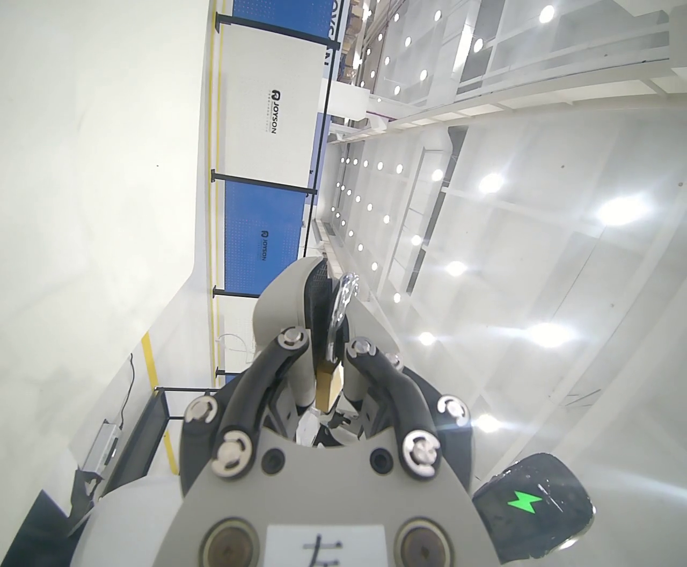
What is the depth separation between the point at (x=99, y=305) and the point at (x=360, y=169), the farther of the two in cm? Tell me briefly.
Roughly 853.5 centimeters.
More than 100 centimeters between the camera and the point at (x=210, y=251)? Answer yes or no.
Yes
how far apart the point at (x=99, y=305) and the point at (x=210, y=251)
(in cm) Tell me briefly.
Around 295.9 centimeters, point to point.
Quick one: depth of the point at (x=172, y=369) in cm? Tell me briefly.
About 218.9 centimeters from the camera.
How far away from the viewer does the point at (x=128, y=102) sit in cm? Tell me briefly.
26.6 centimeters or so.
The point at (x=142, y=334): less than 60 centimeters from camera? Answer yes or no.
Yes
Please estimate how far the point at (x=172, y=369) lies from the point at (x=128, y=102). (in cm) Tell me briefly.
244.8 centimeters or so.
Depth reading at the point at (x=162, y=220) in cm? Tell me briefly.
41.0 centimeters from the camera.
